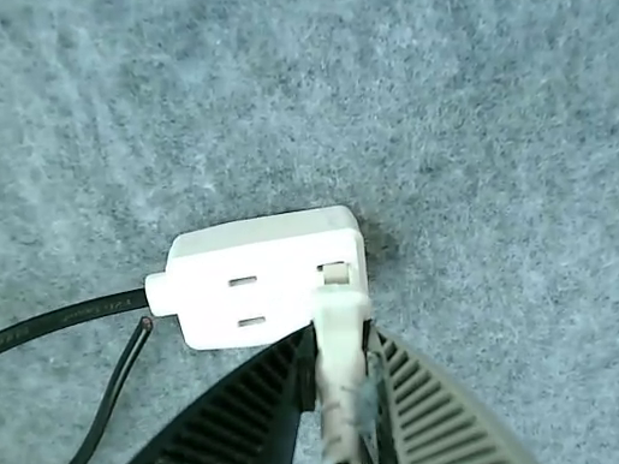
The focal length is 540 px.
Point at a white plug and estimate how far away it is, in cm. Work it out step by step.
Pixel: (226, 262)
Endpoints: (148, 300), (364, 264)
Size in the image = √((364 − 148)² + (300 − 264)²) = 219 px
Physical size ≈ 6.0 cm
Distance from the camera = focal length × physical size / size in the image = 540 × 6.0 / 219 = 14.8 cm
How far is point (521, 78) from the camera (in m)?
0.142
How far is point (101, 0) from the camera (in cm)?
13.0
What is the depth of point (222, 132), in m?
0.144
